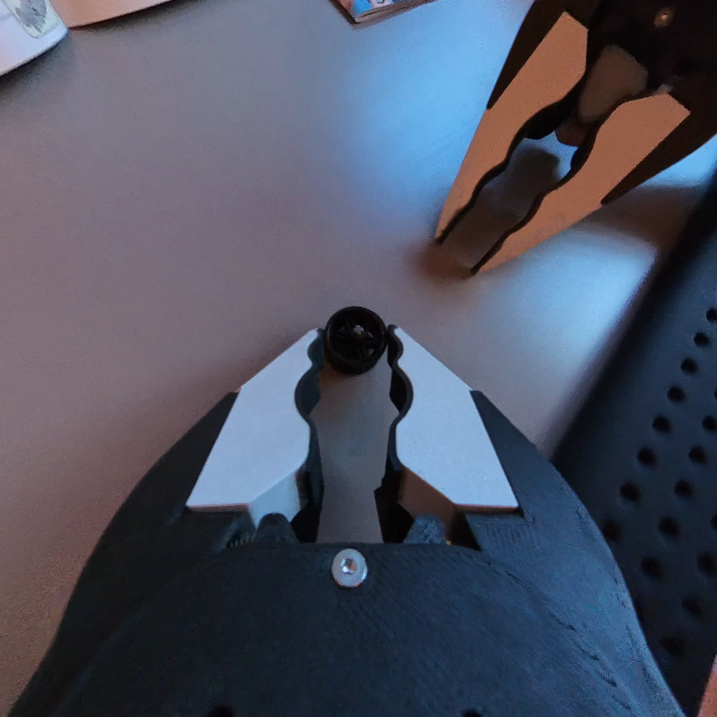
How far does the black perforated panel at (667, 446) sit from the small black spoked wheel at (356, 341), in cm? 17.1 cm
Is the camera more than 9 cm away from the small black spoked wheel at (356, 341)? Yes or no? Yes
Estimate the camera's range to the black perforated panel at (667, 446). Use cm. 15.6 cm
What's the spatial distance between the tan sheet at (108, 9) and point (598, 504), in cm? 38.9 cm
How far off is the tan sheet at (108, 9) from whoever took this picture, in cm? 18.3 cm
